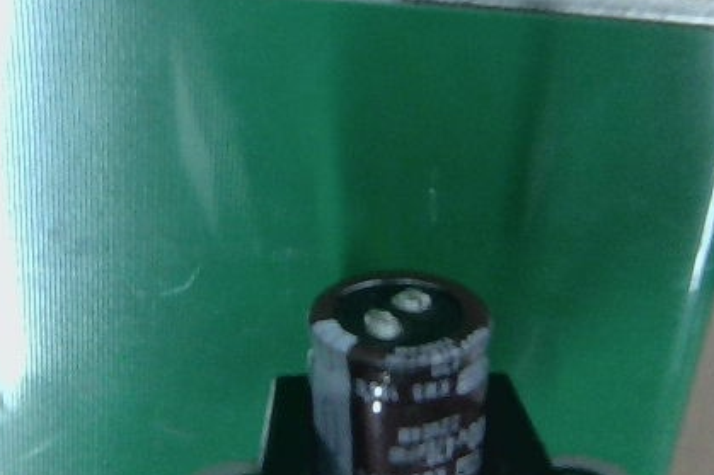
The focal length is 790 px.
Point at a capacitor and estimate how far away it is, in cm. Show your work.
Position in the image: (401, 365)
Edge pixels: (314, 406), (483, 406)
Size in the image = 483 - 314 = 169 px
Actual size: about 2.7 cm
Distance from the camera = focal length * actual size / size in the image = 790 * 2.7 / 169 = 12.6 cm
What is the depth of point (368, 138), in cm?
15.8
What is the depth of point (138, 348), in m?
0.173
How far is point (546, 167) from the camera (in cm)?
16.0
